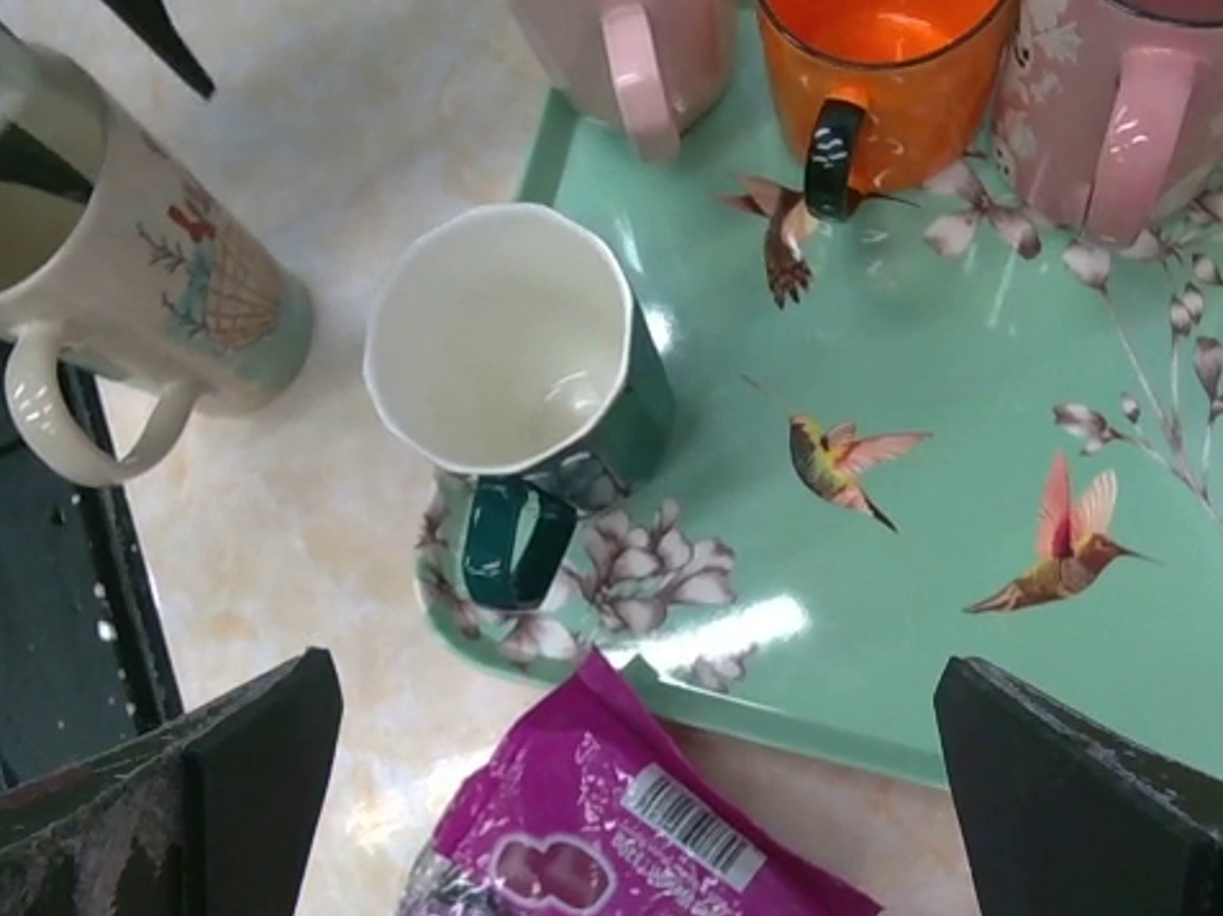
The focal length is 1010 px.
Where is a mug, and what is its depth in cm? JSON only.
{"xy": [514, 365], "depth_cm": 36.2}
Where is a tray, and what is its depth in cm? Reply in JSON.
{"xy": [1214, 370], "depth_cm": 36.5}
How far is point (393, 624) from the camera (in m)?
0.407
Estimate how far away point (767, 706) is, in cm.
37.2
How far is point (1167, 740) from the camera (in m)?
0.346
